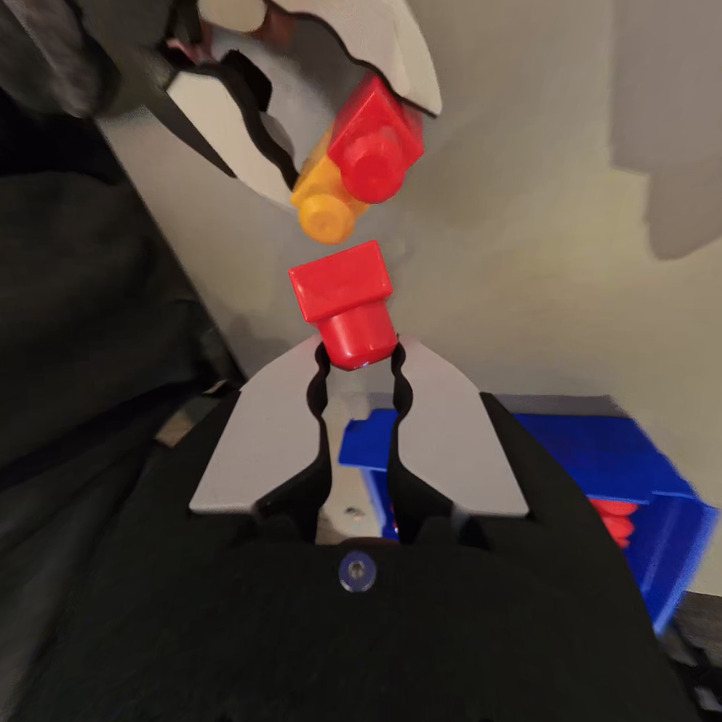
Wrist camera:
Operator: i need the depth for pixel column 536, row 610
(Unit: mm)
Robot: 45 mm
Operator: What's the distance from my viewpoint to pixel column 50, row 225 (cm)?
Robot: 32.2 cm
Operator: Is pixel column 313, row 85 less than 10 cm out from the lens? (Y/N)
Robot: N
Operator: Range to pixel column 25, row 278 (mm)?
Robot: 297 mm
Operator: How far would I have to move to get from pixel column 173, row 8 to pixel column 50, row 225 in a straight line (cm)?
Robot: 33.1 cm
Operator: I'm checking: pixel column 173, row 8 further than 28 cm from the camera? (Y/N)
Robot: N
